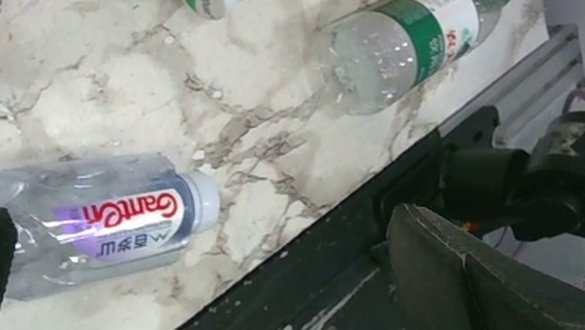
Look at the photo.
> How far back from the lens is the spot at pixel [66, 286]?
roughly 27.6 centimeters
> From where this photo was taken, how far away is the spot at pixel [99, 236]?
roughly 26.6 centimeters
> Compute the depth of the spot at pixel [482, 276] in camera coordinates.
roughly 10.5 centimeters
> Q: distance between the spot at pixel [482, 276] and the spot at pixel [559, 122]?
roughly 43.2 centimeters
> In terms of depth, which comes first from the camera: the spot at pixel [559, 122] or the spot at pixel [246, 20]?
the spot at pixel [246, 20]
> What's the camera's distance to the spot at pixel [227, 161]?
roughly 39.3 centimeters
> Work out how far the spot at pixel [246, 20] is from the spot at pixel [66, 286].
roughly 19.9 centimeters
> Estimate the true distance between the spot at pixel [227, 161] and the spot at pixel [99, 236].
roughly 13.7 centimeters
